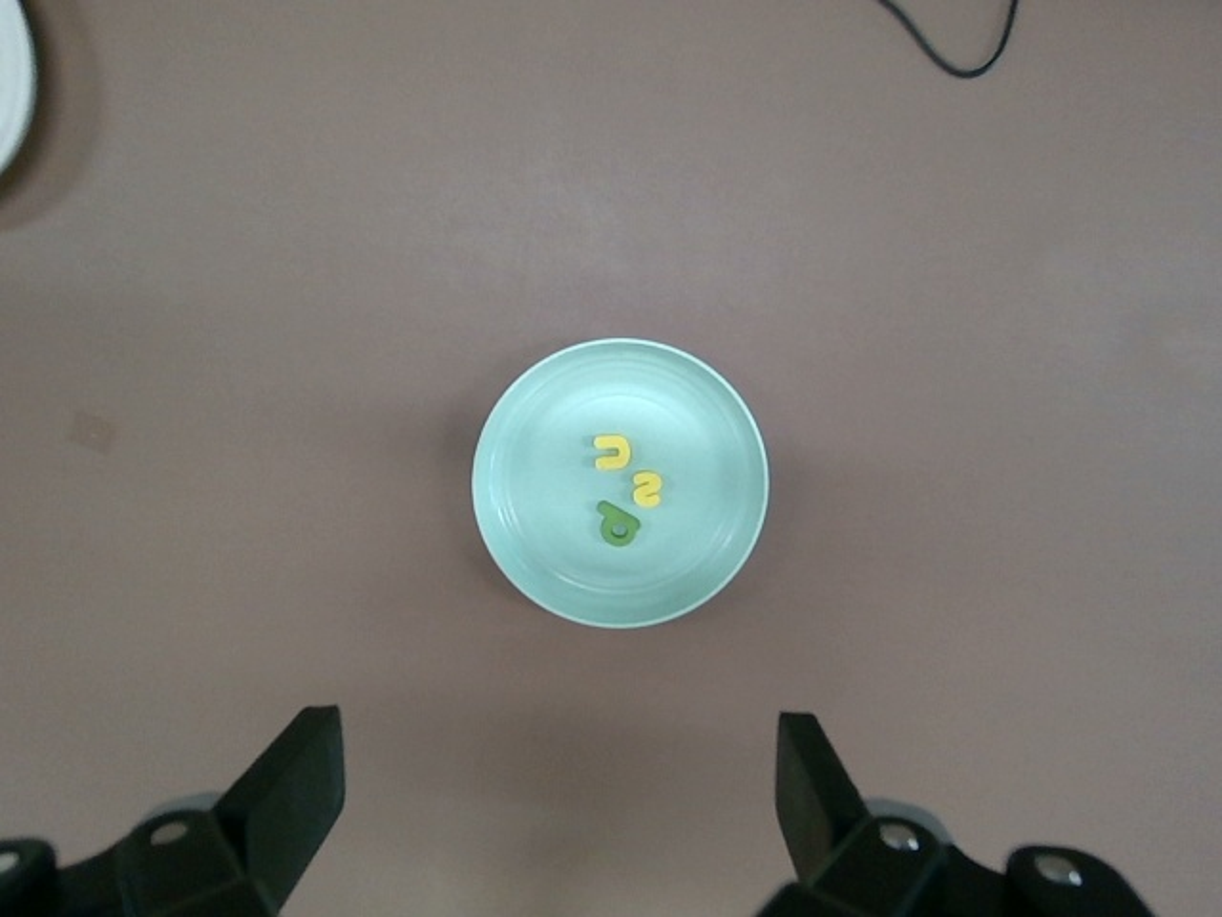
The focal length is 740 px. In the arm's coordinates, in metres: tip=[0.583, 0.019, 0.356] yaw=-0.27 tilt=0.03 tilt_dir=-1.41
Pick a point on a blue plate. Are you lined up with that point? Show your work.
Blue plate: pixel (621, 472)
Going straight down, the gripper lands at: (588, 473)
Gap right in the picture ~ 0.024 m
Gap up in the picture ~ 0.000 m
Picture right, in the arm's axes = (cos(yaw), sin(yaw)) = (cos(-0.27), sin(-0.27)) = (0.964, -0.267)
Picture up, in the arm's axes = (-sin(yaw), cos(yaw)) = (0.267, 0.964)
Move = gap right * picture right + gap up * picture up = 0.024 * (0.964, -0.267) + 0.000 * (0.267, 0.964) = (0.023, -0.006) m
Goal = tip + move = (0.583, 0.019) + (0.023, -0.006) = (0.606, 0.013) m
Distance to move = sqrt(0.023**2 + (-0.006)**2) = 0.024 m
Lined up (within 0.02 m)? 0.024 >= 0.02, so no
